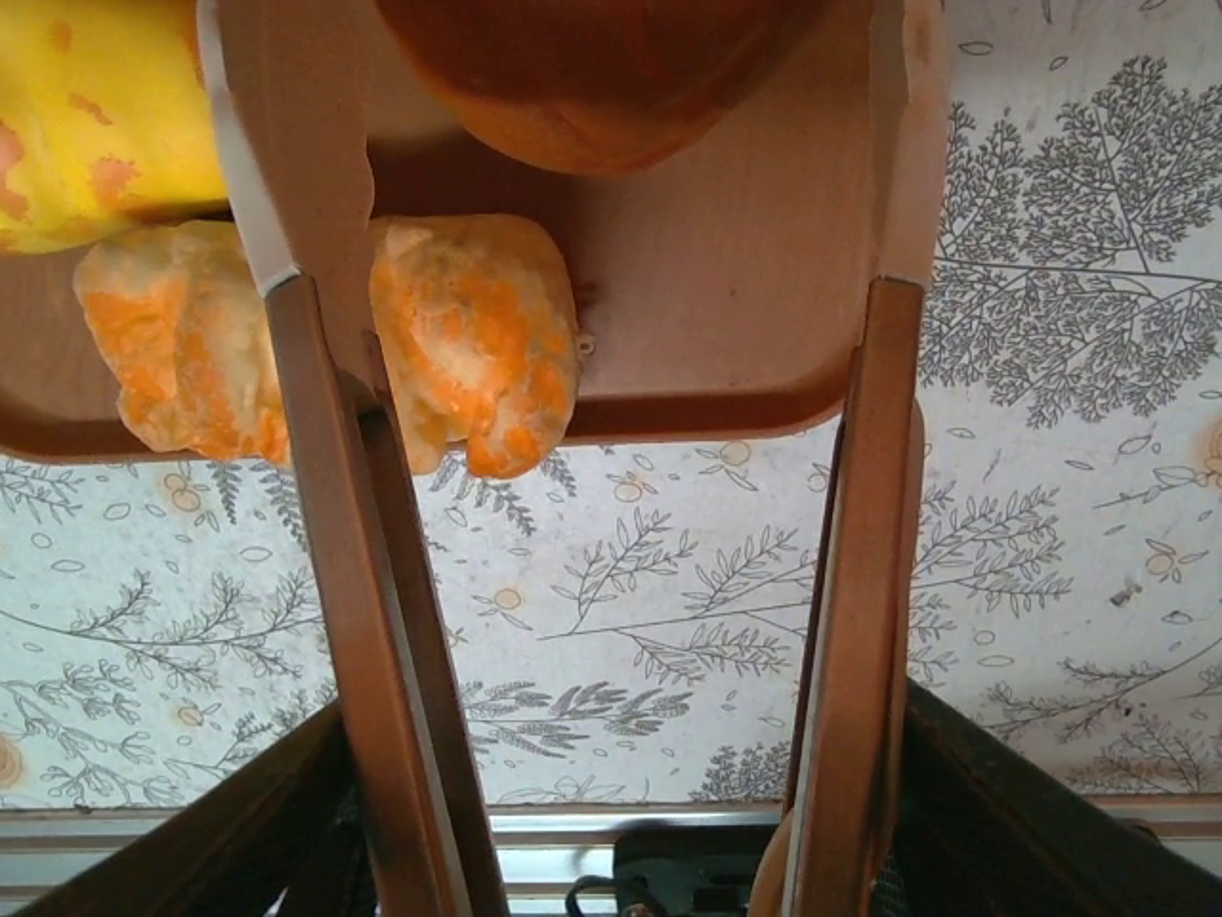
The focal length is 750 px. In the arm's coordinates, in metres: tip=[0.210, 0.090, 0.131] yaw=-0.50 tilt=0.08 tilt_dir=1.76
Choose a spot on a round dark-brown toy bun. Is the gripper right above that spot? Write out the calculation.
Round dark-brown toy bun: pixel (575, 79)
Going straight down, the gripper lands at: (645, 413)
Gap right in the picture ≈ -0.013 m
Gap up in the picture ≈ 0.081 m
Picture right, in the arm's axes = (cos(yaw), sin(yaw)) = (cos(-0.50), sin(-0.50)) = (0.878, -0.479)
Picture up, in the arm's axes = (-sin(yaw), cos(yaw)) = (0.479, 0.878)
Move = gap right × picture right + gap up × picture up = -0.013 × (0.878, -0.479) + 0.081 × (0.479, 0.878) = (0.027, 0.077) m
Goal = tip + move = (0.210, 0.090) + (0.027, 0.077) = (0.237, 0.167) m
Distance to move = √(0.027² + 0.077²) = 0.082 m
Lined up (within 0.02 m)? 0.082 ≥ 0.02, so no
